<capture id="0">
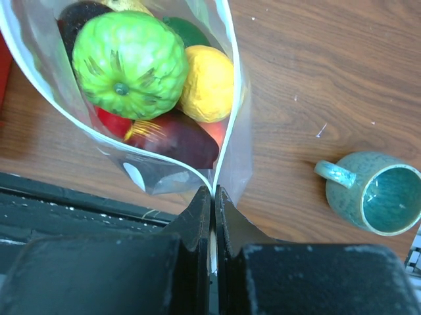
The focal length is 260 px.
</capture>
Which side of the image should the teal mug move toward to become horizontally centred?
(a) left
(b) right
a
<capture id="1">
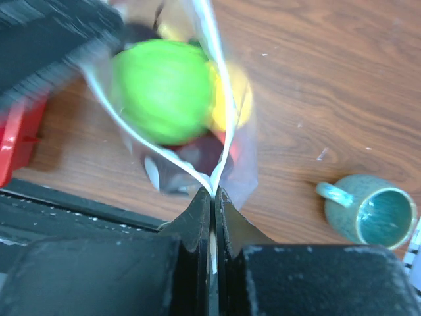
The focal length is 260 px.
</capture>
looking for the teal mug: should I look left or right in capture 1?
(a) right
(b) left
a
